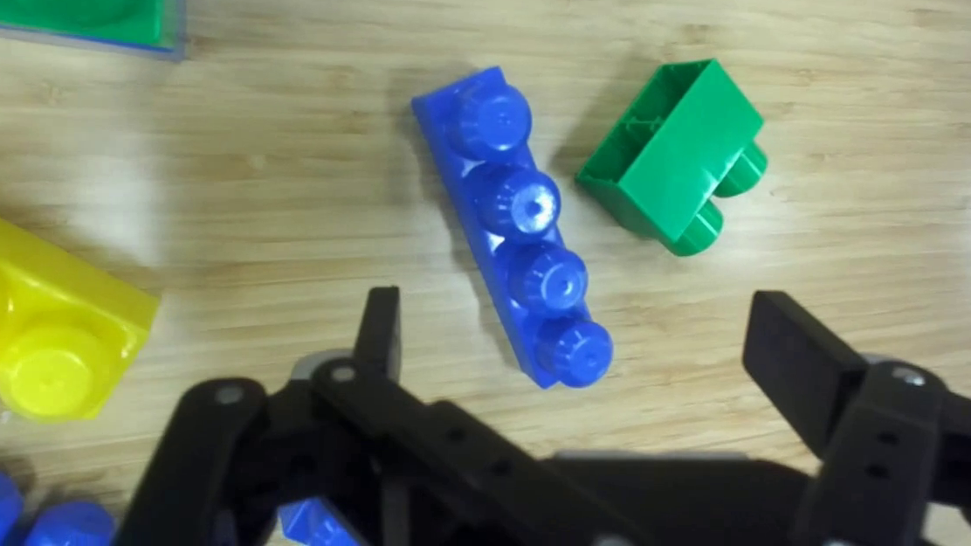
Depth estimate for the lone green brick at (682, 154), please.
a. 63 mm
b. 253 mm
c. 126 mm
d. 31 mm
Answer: b
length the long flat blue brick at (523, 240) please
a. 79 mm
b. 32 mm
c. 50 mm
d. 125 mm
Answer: d
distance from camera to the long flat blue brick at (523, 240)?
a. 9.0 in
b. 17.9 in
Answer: a
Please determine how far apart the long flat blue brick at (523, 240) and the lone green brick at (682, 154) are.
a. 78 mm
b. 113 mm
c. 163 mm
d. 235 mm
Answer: a
